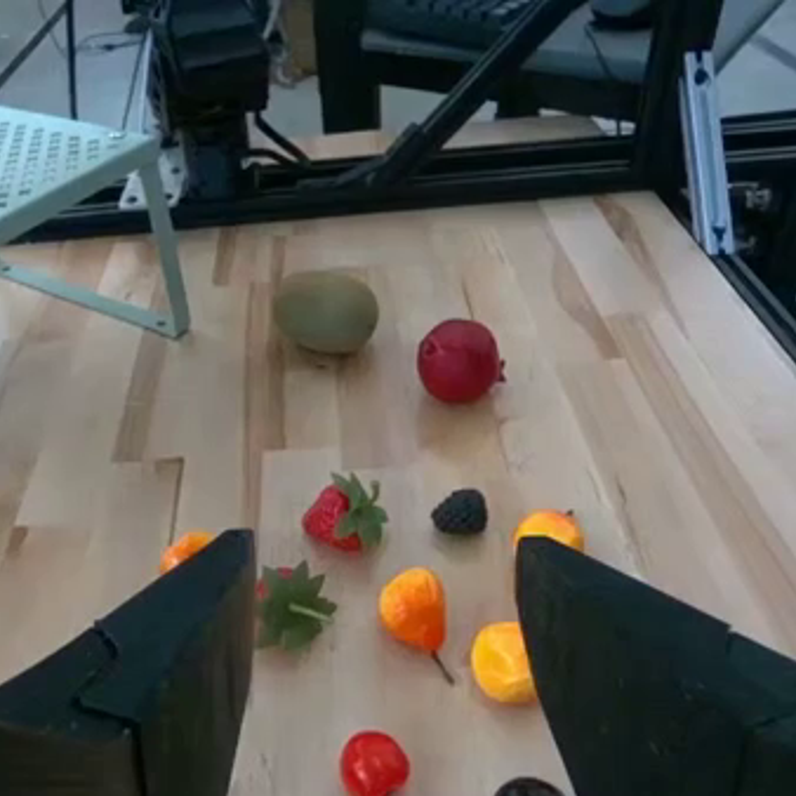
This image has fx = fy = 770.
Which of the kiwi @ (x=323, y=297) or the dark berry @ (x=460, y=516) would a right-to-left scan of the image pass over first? the dark berry
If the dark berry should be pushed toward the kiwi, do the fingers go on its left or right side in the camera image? right
